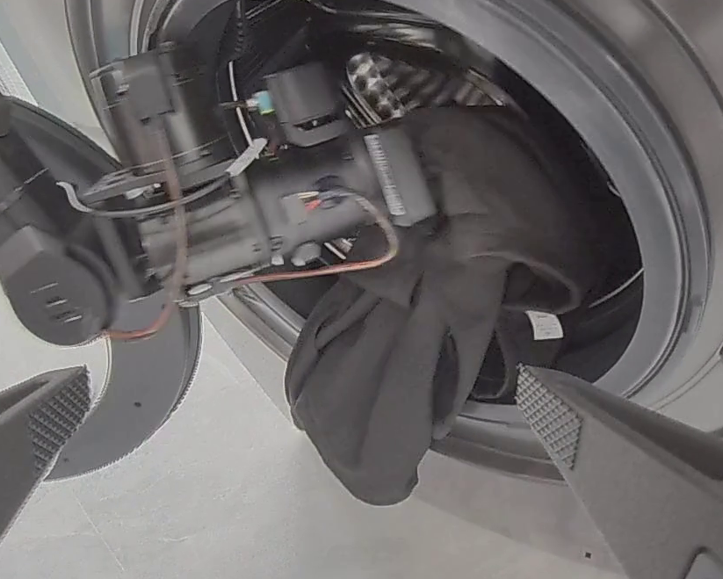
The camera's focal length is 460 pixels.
- Find the depth of the surface at 681,319. Use cm. Use a full sentence.
- The photo places the surface at 681,319 at a depth of 16.4 cm.
- depth check: the surface at 603,343 beyond the surface at 82,250?
- yes
- please estimate depth for the surface at 495,471
Use cm. Use a full sentence.
- Measured from the camera, the surface at 495,471 is 36.6 cm away.
- What distance is the surface at 415,554 from the camera at, in cm? Use a full sentence.
- From the lens, the surface at 415,554 is about 55.0 cm away.
- What's the spatial distance between the surface at 415,554 and the surface at 646,125, in cm? Use a full sentence.
- The direct distance between the surface at 415,554 and the surface at 646,125 works out to 56.8 cm.
